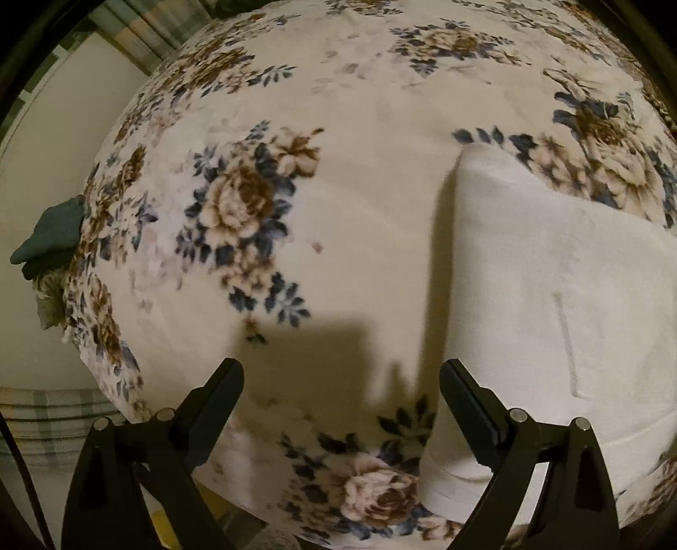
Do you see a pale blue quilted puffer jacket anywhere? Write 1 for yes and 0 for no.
0
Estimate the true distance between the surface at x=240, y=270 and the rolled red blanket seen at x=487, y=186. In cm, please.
no rolled red blanket in view
